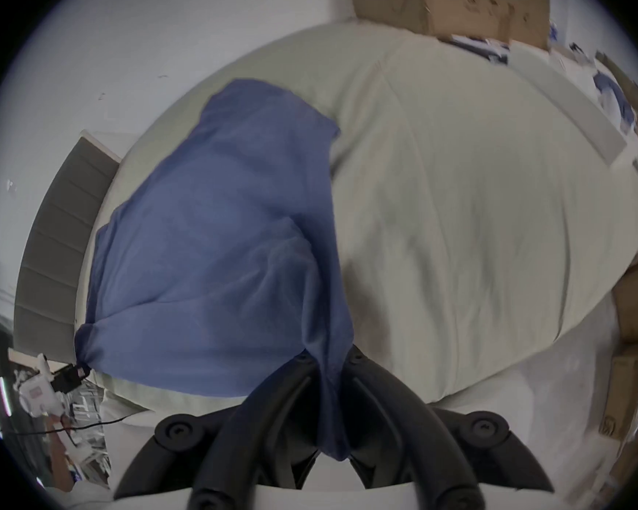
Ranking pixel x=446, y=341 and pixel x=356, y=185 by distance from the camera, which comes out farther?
pixel x=356, y=185
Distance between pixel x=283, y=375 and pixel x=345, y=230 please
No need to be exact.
101 mm
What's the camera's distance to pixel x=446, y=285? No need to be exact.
109 mm
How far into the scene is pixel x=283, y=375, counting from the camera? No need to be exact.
73 mm
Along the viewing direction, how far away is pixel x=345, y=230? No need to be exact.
143 mm
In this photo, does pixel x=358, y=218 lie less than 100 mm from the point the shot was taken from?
nope
